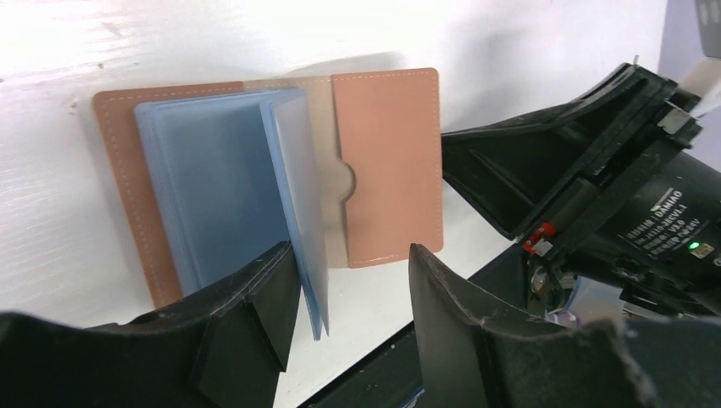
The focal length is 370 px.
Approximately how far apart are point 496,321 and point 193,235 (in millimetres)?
129

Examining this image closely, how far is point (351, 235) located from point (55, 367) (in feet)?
0.547

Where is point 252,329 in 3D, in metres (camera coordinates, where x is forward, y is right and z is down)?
(0.089, -0.027, 0.029)

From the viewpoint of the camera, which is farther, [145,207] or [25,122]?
[145,207]

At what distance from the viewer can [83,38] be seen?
0.419ft

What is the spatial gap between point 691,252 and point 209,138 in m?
0.222

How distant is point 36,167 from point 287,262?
94 millimetres

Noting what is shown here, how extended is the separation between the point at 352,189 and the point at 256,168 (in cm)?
5.3

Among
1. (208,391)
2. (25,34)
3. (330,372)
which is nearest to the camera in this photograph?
(208,391)

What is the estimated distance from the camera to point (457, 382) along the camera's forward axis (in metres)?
0.067

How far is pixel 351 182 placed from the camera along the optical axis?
19.3 centimetres

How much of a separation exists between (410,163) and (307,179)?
6.4 cm

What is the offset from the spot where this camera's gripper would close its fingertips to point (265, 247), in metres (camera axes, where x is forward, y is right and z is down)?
(0.023, -0.042, 0.002)

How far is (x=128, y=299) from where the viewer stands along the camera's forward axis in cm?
15.4

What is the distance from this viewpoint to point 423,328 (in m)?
0.105

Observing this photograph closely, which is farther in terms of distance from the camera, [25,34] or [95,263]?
[95,263]

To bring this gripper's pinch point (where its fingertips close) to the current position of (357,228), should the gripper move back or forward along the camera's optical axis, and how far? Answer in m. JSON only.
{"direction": "forward", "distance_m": 0.053}

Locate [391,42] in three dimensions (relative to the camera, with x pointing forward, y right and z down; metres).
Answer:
(0.212, 0.015, -0.096)

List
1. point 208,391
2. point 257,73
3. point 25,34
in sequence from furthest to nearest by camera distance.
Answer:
1. point 257,73
2. point 25,34
3. point 208,391

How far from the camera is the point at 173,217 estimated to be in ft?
0.487

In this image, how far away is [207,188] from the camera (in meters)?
0.153

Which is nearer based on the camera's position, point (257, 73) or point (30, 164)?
point (30, 164)

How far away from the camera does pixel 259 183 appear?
0.165 metres

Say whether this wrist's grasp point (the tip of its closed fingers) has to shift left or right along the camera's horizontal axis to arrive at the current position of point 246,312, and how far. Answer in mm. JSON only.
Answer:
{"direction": "left", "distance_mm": 23}

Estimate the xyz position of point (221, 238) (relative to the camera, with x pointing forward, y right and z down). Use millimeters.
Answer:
(161, -63, 13)

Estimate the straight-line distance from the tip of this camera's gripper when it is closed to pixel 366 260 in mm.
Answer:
62

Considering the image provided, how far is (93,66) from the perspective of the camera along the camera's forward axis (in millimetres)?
131
